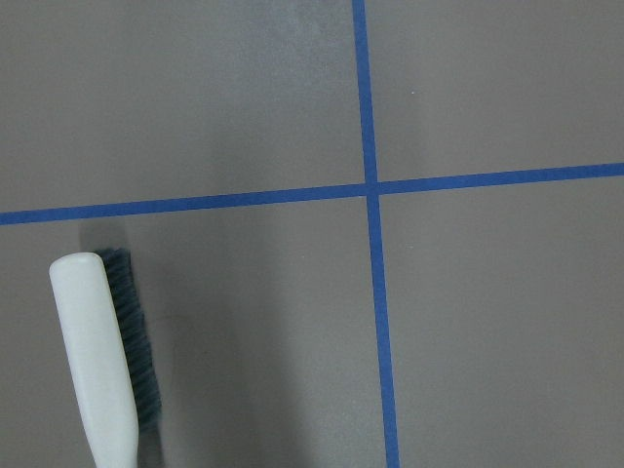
Judging by eye, the spot at (209, 250) is 361 mm from the camera.
From where the picture was taken, the spot at (416, 236) is about 357 mm away.
Relative to the camera, the spot at (236, 50) sits at a depth of 361 mm.
